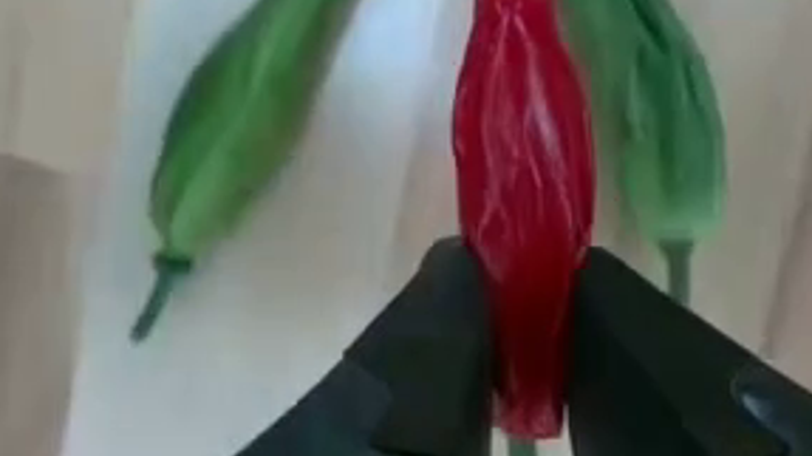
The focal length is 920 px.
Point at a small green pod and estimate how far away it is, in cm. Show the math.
Pixel: (241, 111)
Edge pixels: (188, 79), (302, 136)
Apparent size = √((302 - 188)² + (136 - 79)²) = 127 px
Actual size ≈ 1.7 cm
Depth = focal length · actual size / apparent size = 920 · 1.7 / 127 = 12.3 cm
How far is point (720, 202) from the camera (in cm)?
12.3
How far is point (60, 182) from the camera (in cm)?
13.5
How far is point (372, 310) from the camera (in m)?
0.132
